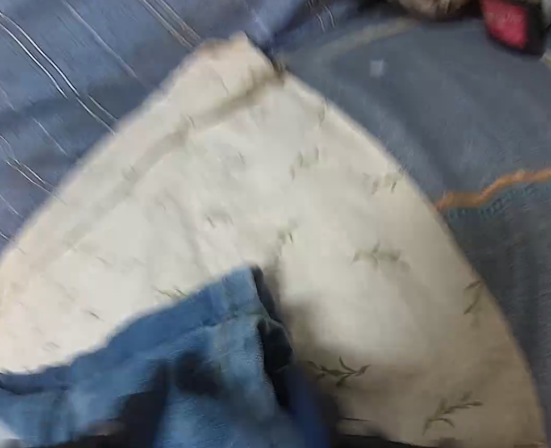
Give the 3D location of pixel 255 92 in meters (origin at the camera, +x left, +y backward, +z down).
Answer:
(0.012, -0.243, -0.107)

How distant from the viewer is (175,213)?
20.3 centimetres

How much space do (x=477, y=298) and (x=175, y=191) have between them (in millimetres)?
192

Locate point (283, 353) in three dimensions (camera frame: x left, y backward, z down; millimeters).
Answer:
(-4, -114, 48)

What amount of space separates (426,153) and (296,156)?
74 mm

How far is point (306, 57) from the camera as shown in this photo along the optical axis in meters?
0.250

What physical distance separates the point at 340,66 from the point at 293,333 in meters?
0.191

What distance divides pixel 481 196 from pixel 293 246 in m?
0.095

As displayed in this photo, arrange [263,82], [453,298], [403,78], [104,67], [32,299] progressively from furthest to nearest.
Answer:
1. [104,67]
2. [32,299]
3. [263,82]
4. [403,78]
5. [453,298]

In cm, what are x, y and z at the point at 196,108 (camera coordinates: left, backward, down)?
(6.3, -25.4, -10.0)

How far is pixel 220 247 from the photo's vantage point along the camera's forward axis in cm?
17.3

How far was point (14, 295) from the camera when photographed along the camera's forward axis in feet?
1.134

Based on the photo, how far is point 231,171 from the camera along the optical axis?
20.3 cm

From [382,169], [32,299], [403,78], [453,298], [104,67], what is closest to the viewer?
[453,298]

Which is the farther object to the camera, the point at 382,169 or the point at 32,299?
the point at 32,299

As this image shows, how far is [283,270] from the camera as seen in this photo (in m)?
0.150

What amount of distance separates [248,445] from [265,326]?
0.044 meters

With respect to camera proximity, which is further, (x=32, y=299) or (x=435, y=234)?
(x=32, y=299)

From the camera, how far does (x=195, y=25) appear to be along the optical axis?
1.054 ft

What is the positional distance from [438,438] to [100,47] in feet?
1.533

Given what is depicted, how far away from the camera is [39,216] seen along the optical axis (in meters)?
0.414

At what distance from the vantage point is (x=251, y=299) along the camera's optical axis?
5.23 inches
